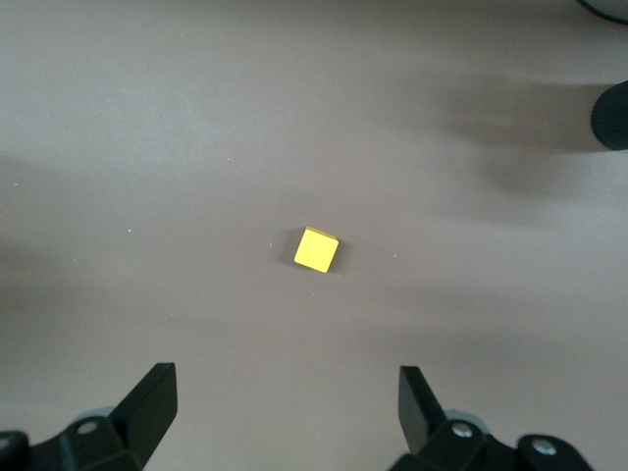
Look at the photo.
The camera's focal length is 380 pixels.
Q: How much left-right adjustment before the fingers are lined up with the block (mm)?
A: 16 to the right
Q: What's the camera's distance to the block (mm)?
A: 540
